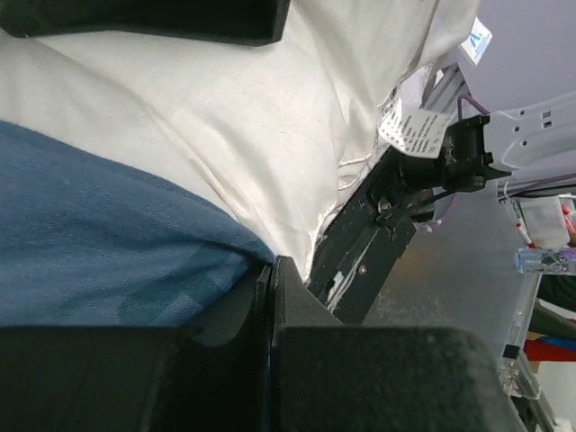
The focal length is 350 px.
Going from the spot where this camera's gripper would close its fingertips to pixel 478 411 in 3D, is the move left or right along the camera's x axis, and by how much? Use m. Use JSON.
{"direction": "right", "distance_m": 0.023}

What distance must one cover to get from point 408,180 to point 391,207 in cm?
4.9

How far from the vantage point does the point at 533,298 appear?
0.834 meters

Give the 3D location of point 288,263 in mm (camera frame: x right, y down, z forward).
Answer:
(-1, 16, 133)

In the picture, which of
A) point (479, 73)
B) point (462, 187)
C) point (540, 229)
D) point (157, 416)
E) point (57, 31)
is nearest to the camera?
point (157, 416)

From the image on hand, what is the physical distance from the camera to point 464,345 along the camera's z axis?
0.032 metres

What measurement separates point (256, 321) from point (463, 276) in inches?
25.39

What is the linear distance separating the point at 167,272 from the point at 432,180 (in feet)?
1.500

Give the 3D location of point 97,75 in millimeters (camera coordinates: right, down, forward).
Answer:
(-59, -45, 107)

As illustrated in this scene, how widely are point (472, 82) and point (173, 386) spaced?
0.809 metres

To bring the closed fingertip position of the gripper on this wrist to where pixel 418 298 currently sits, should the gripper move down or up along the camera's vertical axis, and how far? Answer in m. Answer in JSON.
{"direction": "down", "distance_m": 0.100}

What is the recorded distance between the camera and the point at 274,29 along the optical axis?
0.116m

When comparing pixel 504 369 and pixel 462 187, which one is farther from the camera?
pixel 504 369

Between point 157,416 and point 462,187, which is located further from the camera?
point 462,187

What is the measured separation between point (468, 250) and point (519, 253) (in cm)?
25.1

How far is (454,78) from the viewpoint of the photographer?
2.248ft

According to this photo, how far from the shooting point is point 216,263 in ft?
0.385

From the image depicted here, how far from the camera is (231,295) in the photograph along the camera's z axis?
0.321 ft

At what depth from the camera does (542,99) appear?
0.645 meters

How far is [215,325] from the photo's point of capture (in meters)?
0.077

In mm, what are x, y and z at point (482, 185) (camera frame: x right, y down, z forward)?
(238, -43, 436)

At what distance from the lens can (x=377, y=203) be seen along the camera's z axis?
492mm

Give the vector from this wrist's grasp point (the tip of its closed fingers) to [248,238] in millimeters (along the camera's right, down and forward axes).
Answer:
(-7, -12, -29)

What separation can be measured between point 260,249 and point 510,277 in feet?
2.681

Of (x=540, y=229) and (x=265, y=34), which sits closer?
(x=265, y=34)

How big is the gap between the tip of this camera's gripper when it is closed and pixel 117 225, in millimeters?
67

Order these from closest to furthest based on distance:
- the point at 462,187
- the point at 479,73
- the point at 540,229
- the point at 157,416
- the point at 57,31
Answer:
the point at 157,416 < the point at 57,31 < the point at 462,187 < the point at 479,73 < the point at 540,229
